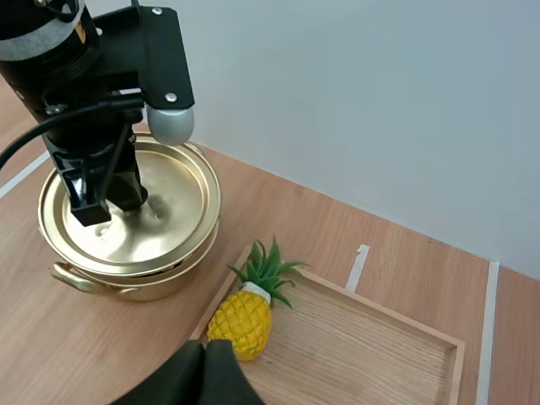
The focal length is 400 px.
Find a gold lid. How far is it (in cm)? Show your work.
Location: (145, 240)
Edges: (51, 246), (214, 172)
Apparent size = √((214 - 51)² + (246 - 172)²) = 179 px
Actual size ≈ 17.1 cm
Distance from the camera = focal length × actual size / apparent size = 400 × 17.1 / 179 = 38.2 cm
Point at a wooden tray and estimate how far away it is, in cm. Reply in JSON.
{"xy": [355, 373], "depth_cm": 40.0}
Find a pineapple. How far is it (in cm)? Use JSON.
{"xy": [241, 321], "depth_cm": 36.0}
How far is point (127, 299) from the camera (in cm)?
42.5
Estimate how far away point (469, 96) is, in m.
0.376
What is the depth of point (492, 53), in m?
0.342
